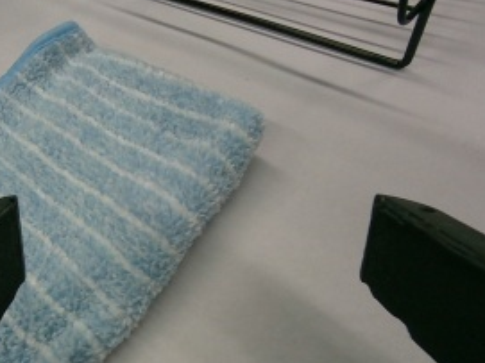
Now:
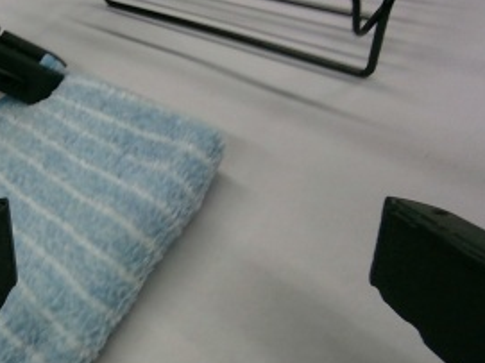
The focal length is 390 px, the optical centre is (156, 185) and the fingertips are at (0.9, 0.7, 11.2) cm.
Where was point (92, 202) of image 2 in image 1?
[132, 177]
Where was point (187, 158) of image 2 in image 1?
[229, 136]
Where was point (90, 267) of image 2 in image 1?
[132, 238]
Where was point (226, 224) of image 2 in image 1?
[263, 202]
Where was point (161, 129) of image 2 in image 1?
[202, 108]
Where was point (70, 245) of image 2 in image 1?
[111, 217]
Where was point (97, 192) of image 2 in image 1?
[137, 167]
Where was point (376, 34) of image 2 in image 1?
[416, 26]
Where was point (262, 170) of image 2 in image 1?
[297, 154]
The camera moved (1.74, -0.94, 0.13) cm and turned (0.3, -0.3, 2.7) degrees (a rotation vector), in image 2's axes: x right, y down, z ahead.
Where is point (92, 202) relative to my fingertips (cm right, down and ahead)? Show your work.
Same point in image 1: (132, 177)
Lens distortion: small
Without the rotation = (132, 177) rotated by (-0.3, 0.3, -2.7) degrees = (134, 180)
Shift in x = 134 - 92 = 42 px
Pixels from centre = 134 - 156 = -22 px
Depth = (focal length * move right - pixels from centre * move ahead) / shift = (390 * 1.74 - (-22) * 0.13) / 42 = (678.6 - (-2.86)) / 42 = 681.46 / 42 = 16.2 cm
Right of the camera = (x - centre x) * depth / focal length = (92 - 156) * 16.2 / 390 = -2.7 cm
Down from the camera = (y - centre y) * depth / focal length = (202 - 185) * 16.2 / 390 = 0.7 cm
Offset = (right, down, depth) - fingertips = (-2.7, 0.7, 16.2) - (0.9, 0.7, 11.2) = (-3.6, 0.0, 5.0) cm
Would the fingertips close on that exact spot? no
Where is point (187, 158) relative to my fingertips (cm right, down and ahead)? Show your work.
Same point in image 1: (229, 136)
Lens distortion: small
Without the rotation = (229, 136) rotated by (-0.3, 0.3, -2.7) degrees = (229, 135)
Shift in x = 229 - 187 = 42 px
Pixels from centre = 229 - 156 = 73 px
Depth = (focal length * move right - pixels from centre * move ahead) / shift = (390 * 1.74 - 73 * 0.13) / 42 = (678.6 - 9.49) / 42 = 669.11 / 42 = 15.9 cm
Right of the camera = (x - centre x) * depth / focal length = (187 - 156) * 15.9 / 390 = 1.3 cm
Down from the camera = (y - centre y) * depth / focal length = (158 - 185) * 15.9 / 390 = -1.1 cm
Offset = (right, down, depth) - fingertips = (1.3, -1.1, 15.9) - (0.9, 0.7, 11.2) = (0.4, -1.8, 4.7) cm
Would the fingertips close on that exact spot? no
